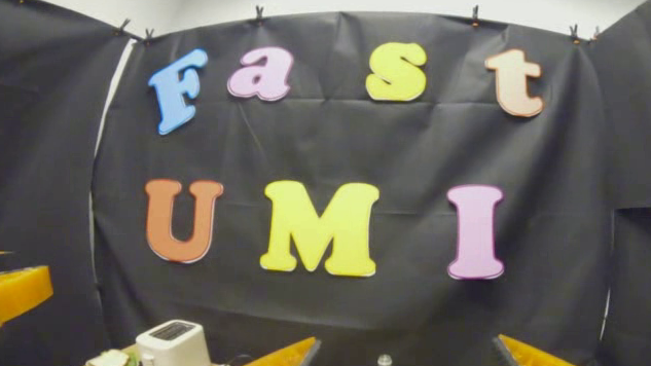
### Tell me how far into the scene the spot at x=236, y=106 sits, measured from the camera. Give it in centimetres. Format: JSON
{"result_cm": 110.7}

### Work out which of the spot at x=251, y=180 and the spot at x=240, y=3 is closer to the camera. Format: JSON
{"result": "spot at x=251, y=180"}

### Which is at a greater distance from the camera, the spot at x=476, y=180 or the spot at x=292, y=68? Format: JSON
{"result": "spot at x=292, y=68"}

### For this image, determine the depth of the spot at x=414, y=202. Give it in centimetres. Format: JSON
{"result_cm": 92.5}

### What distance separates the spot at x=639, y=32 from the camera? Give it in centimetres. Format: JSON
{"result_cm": 55.6}

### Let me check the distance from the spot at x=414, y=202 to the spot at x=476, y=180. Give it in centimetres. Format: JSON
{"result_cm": 19.9}

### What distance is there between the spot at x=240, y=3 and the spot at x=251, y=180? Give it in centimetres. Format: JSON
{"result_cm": 98.0}

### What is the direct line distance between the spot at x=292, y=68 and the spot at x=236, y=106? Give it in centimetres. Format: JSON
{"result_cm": 24.5}

